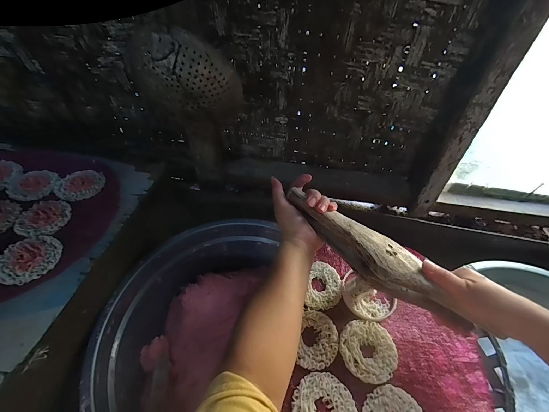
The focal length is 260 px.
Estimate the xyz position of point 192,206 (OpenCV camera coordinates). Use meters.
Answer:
(-0.175, 0.002, 0.556)

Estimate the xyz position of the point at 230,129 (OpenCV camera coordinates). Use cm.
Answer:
(-11.5, -20.2, 69.1)

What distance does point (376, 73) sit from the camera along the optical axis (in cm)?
53.4

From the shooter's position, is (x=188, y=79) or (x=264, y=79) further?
(x=264, y=79)

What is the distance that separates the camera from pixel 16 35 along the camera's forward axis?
57.3 centimetres

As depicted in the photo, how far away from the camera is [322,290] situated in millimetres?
438

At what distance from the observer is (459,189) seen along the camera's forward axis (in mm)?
638

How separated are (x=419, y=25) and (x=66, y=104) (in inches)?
33.12

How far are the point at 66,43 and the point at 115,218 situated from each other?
17.14 inches

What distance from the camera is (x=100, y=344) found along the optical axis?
383 mm

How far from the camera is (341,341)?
38.2 cm

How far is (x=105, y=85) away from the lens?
0.64 m

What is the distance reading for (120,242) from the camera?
1.425 feet

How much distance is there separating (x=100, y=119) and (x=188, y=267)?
0.50m

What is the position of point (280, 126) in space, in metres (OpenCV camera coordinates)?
(0.016, -0.201, 0.665)

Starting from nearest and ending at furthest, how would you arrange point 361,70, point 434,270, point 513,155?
point 434,270
point 361,70
point 513,155

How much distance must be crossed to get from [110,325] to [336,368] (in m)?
0.34

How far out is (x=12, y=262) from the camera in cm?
37.3

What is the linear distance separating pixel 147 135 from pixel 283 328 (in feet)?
2.19

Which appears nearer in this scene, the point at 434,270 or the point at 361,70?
the point at 434,270

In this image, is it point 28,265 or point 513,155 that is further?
point 513,155

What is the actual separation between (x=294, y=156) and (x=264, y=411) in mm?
589

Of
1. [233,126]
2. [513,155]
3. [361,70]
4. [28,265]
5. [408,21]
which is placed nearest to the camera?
[28,265]
